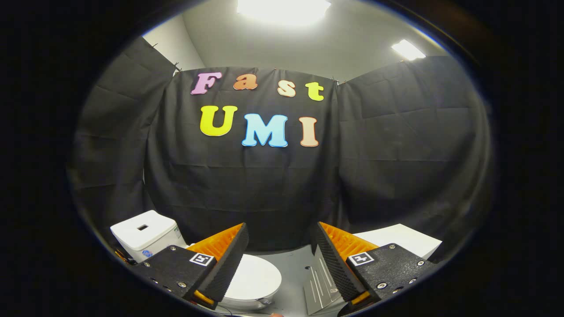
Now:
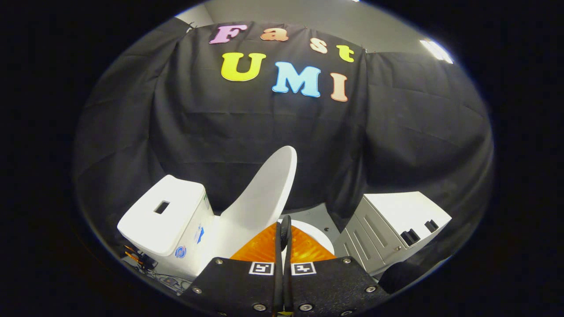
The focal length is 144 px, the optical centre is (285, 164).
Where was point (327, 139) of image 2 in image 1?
[300, 186]
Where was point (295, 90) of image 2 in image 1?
[263, 143]
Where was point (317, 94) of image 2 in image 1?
[284, 143]
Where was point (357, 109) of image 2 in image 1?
[331, 151]
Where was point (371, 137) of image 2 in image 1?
[345, 177]
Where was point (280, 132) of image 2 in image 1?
[252, 184]
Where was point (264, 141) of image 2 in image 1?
[238, 191]
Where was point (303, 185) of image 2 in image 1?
[282, 231]
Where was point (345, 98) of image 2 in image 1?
[316, 143]
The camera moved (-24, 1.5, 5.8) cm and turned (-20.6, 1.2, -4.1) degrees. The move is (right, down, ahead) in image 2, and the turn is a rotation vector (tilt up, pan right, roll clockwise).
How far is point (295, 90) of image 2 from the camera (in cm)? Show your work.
Same point in image 1: (263, 143)
Lens distortion: too large to triangulate
Depth by eye ≈ 95.1 cm
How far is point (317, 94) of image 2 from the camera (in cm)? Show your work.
Same point in image 1: (284, 143)
Lens distortion: too large to triangulate
Depth by eye ≈ 99.8 cm
